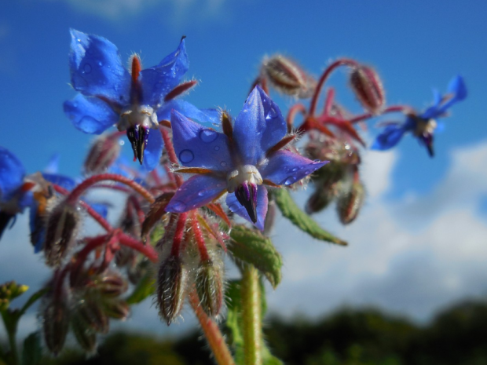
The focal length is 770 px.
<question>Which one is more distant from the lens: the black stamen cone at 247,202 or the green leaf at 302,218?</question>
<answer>green leaf</answer>
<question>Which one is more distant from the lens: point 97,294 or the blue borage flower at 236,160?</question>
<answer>point 97,294</answer>
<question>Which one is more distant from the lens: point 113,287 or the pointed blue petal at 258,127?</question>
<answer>point 113,287</answer>
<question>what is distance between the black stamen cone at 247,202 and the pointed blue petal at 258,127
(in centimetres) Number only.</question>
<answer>1.1</answer>
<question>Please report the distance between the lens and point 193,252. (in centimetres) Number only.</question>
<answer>12.5</answer>
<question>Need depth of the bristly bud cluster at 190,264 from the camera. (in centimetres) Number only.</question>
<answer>12.4</answer>
